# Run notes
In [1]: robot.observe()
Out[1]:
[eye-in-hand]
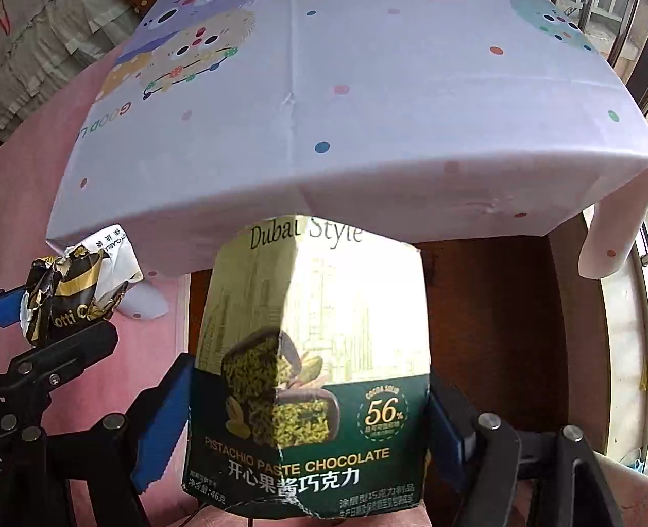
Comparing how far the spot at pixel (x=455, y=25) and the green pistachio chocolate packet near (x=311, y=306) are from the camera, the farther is the spot at pixel (x=455, y=25).
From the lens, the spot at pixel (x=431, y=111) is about 227mm away.
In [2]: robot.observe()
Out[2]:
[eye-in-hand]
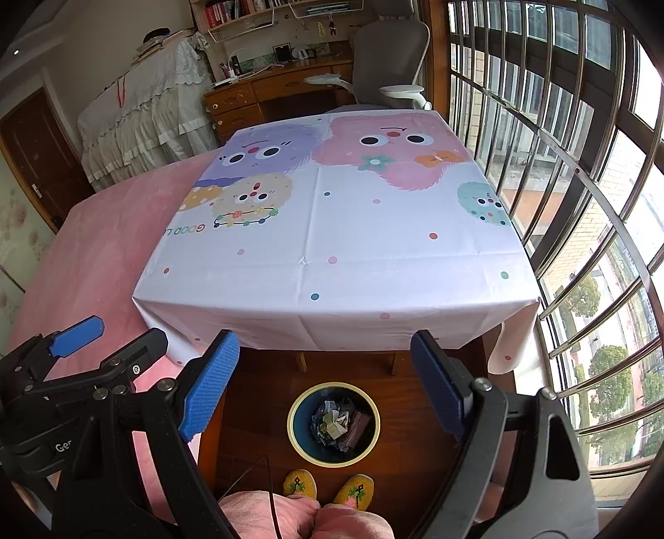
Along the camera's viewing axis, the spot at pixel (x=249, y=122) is 1577mm out.
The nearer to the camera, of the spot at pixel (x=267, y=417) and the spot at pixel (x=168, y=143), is the spot at pixel (x=267, y=417).
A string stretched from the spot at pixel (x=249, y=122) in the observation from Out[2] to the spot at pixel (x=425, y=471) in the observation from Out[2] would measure 2219mm.
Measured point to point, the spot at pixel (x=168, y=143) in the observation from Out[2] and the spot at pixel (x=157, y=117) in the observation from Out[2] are 254mm apart.
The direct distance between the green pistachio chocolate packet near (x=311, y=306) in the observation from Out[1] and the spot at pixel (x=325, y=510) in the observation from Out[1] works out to 61mm.
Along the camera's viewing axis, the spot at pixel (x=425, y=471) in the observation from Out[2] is 668mm out.
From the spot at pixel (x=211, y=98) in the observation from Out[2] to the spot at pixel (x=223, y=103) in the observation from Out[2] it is 116mm.
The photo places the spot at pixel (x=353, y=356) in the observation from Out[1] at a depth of 87mm.
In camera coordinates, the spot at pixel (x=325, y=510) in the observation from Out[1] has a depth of 70mm.
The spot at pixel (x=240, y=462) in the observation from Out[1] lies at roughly 75mm from the camera.
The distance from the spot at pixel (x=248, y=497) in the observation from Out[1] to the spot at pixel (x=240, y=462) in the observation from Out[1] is 11mm.
